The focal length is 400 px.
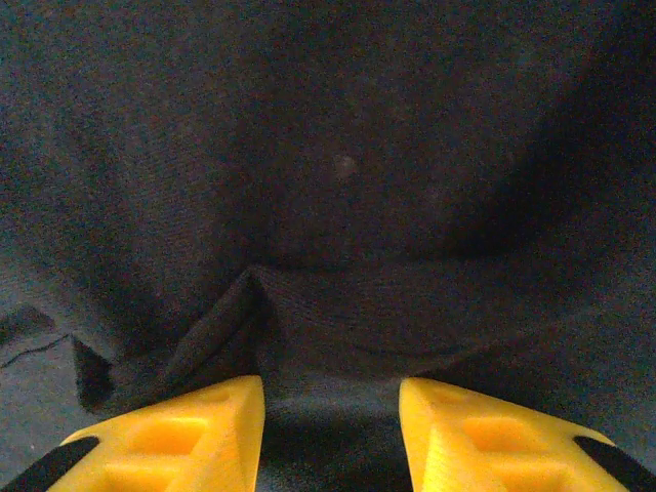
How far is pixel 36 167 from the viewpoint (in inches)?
3.03

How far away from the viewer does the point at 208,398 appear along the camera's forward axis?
0.077m

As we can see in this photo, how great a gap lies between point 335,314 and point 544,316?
0.133 feet

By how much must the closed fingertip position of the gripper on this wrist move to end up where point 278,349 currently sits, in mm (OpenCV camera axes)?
(-12, -12, -6)

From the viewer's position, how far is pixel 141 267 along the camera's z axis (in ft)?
0.280

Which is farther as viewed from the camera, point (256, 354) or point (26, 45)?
point (256, 354)

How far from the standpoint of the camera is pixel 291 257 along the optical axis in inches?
3.36

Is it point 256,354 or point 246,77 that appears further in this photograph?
point 256,354

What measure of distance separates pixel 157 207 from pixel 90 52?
0.029 metres

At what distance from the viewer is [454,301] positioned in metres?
0.080

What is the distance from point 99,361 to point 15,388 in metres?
0.049

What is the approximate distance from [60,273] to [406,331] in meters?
0.073

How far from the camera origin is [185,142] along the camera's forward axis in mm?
73

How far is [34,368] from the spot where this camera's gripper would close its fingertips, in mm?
86

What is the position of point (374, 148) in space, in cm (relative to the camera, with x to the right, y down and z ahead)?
(0.8, -1.7, 7.3)

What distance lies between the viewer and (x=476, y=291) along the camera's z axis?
3.13 inches

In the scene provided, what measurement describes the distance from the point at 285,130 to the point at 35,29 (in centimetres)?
4.4

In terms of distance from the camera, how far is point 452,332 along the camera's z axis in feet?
0.258

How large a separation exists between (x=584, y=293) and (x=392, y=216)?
0.126 feet

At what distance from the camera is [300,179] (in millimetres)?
77

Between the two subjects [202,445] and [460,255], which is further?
[460,255]

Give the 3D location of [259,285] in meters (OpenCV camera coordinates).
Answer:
(-0.016, 0.009, 0.086)

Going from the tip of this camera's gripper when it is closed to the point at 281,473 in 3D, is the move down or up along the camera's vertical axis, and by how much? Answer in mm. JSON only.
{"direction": "down", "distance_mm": 25}

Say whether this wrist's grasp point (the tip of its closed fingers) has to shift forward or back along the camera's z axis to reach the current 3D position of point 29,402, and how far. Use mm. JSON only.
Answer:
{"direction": "forward", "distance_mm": 23}

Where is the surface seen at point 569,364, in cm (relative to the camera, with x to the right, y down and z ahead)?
(4.9, 2.5, 8.1)
